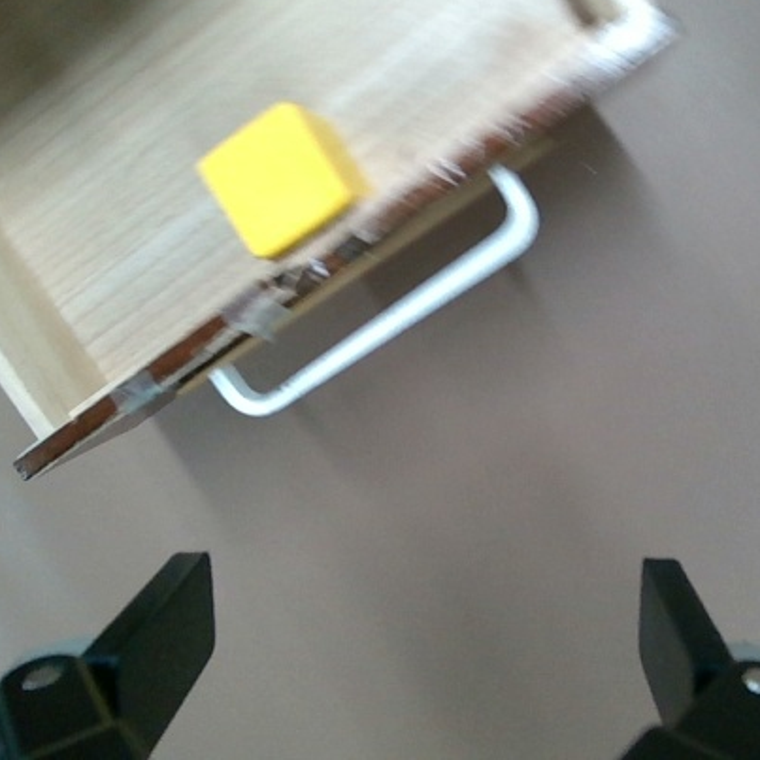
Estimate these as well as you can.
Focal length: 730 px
Tell me how the hand must move, in its own frame, to be at the white loop handle located at (512, 236). [millimetres] Just the number. Use signs: + is right and down and forward.
Answer: [+26, -73, +176]
Tell me the end-effector-frame translation to the yellow block located at (281, 176). [millimetres] Just the number. Use signs: + is right and down and forward.
Answer: [-71, -99, +153]
How deep is the drawer located at (442, 0) relative to the fingertips, in the gripper's pointing direction, in millimetres? Just the number.
Answer: 191
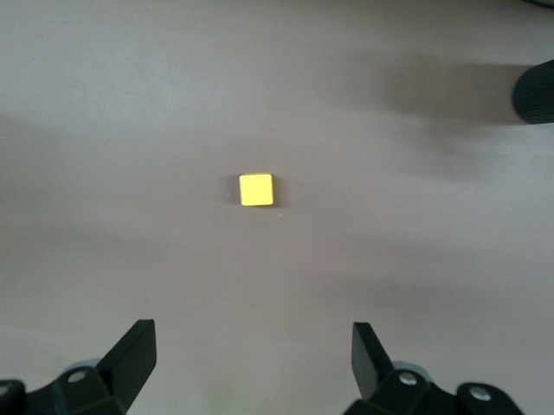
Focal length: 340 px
Tell me how the hand must move, in its own frame, to be at the yellow block located at (256, 185). [millimetres] Just the number. Use signs: + is right and down and forward.
Answer: [-22, -53, +387]
